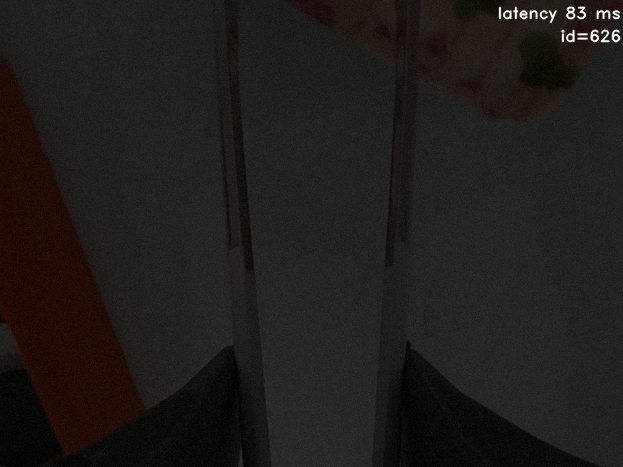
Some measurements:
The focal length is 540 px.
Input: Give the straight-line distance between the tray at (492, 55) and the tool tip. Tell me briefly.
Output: Roughly 0.148 metres.
